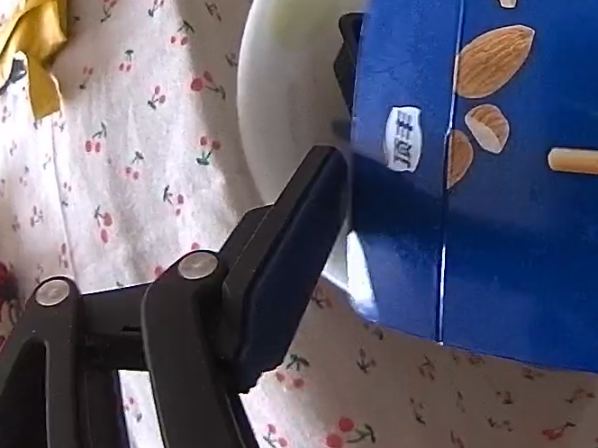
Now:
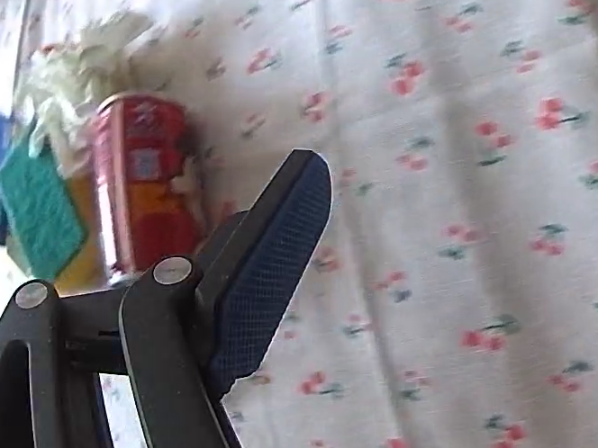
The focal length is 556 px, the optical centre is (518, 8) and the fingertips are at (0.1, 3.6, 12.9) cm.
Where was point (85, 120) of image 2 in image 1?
out of view
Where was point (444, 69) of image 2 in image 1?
[125, 218]
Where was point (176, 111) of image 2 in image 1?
out of view
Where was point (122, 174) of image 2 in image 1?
out of view
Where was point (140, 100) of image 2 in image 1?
out of view
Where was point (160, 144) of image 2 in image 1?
out of view
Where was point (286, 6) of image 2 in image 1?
[40, 165]
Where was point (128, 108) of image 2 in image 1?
out of view
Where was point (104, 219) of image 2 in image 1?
out of view
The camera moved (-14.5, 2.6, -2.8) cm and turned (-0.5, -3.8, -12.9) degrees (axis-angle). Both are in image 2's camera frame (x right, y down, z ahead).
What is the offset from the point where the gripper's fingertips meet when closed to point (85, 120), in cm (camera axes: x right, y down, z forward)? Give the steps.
Same point in image 1: out of view, so can't triangulate
Depth by eye ≈ 21.3 cm
Right of the camera ≈ -21.9 cm
Down from the camera ≈ 5.6 cm
Offset = (right, down, depth) - fingertips = (-21.9, 5.6, 21.3) - (0.1, 3.6, 12.9) = (-22.0, 2.0, 8.4) cm
Between the fingers? no
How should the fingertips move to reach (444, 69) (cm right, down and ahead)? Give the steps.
Same point in image 1: (125, 218)
Lens distortion: too large to triangulate
Depth by eye ≈ 22.7 cm
Right of the camera = (x - centre x) · depth / focal length = (444 - 518) · 22.7 / 556 = -3.0 cm
Down from the camera = (y - centre y) · depth / focal length = (69 - 8) · 22.7 / 556 = 2.5 cm
Offset = (right, down, depth) - fingertips = (-3.0, 2.5, 22.7) - (0.1, 3.6, 12.9) = (-3.1, -1.1, 9.8) cm
Between the fingers? no
